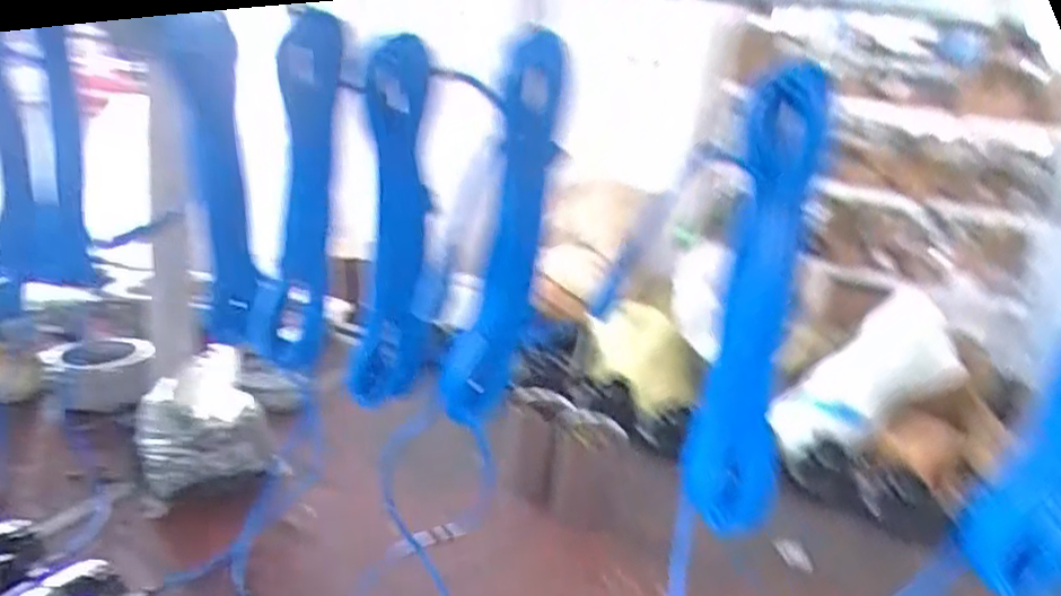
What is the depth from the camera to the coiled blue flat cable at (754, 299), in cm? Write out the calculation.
Edges: (790, 61), (718, 531)
Actual span across the line of sight ~ 36.9 cm
Span in the image = sqrt((790 - 718)**2 + (531 - 61)**2) = 475 px
Focal length ~ 830 px
Distance = focal length * actual span / span in the image = 830 * 36.9 / 475 = 64.5 cm
